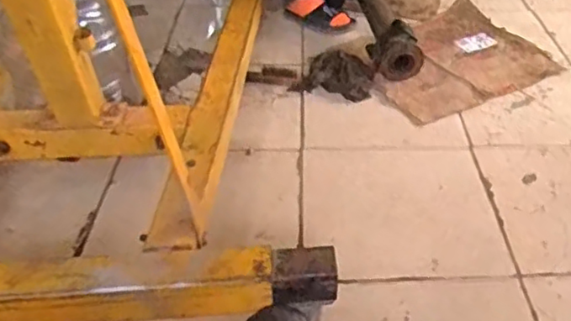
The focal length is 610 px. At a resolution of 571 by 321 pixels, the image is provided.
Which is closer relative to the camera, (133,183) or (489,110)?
(133,183)

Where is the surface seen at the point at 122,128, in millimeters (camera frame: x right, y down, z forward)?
(-305, -63, 1205)

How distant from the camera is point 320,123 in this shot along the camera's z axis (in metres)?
1.490

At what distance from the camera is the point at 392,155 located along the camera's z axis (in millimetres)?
1379

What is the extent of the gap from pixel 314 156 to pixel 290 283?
518mm

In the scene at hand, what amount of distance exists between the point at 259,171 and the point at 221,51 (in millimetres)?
330

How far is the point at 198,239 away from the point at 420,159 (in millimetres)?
611

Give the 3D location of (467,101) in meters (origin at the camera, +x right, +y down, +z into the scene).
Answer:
(0.485, -0.157, 1.551)

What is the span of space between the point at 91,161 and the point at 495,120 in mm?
946

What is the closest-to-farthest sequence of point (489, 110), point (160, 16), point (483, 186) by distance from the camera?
point (483, 186), point (489, 110), point (160, 16)

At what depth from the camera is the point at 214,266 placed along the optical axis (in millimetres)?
917

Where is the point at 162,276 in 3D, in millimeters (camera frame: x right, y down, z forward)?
(-173, 167, 923)

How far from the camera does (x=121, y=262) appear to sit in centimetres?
92.0

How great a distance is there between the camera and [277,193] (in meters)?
1.273

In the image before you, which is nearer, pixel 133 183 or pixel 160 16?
pixel 133 183

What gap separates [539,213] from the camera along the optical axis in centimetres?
120.1

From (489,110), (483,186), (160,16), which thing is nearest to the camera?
(483,186)

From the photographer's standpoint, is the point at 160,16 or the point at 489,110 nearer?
the point at 489,110

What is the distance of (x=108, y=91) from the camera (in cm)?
131.5

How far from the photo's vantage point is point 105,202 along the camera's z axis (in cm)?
128.4

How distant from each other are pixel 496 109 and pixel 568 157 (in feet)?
0.803

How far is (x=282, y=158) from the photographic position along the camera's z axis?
1.364 m

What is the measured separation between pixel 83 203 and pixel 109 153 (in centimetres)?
11.0
